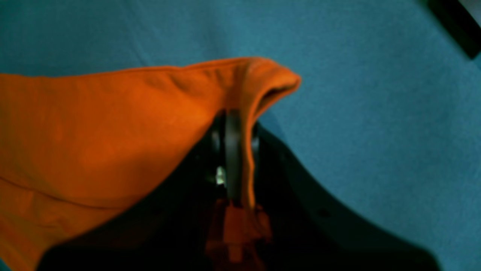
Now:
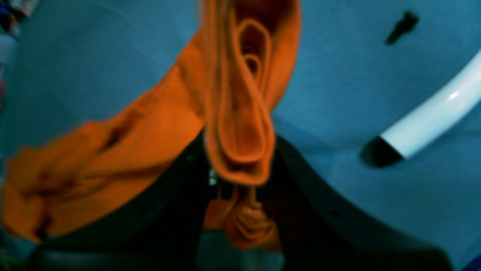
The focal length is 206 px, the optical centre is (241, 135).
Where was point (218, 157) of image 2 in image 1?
moved
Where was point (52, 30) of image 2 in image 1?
out of view
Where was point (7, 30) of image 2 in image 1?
out of view
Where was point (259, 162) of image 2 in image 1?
moved
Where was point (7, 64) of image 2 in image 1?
out of view
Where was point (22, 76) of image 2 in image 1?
out of view
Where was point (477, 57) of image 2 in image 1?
out of view
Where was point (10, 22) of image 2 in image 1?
out of view
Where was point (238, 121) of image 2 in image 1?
moved
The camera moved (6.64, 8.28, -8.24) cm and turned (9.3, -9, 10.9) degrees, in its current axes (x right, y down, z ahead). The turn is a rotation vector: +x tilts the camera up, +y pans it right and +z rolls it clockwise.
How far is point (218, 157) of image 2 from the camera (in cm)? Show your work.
In image 1: it moved, so can't triangulate
Estimated depth: about 9.5 cm
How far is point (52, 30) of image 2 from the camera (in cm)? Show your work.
In image 1: out of view, so can't triangulate
Estimated depth: about 33.8 cm
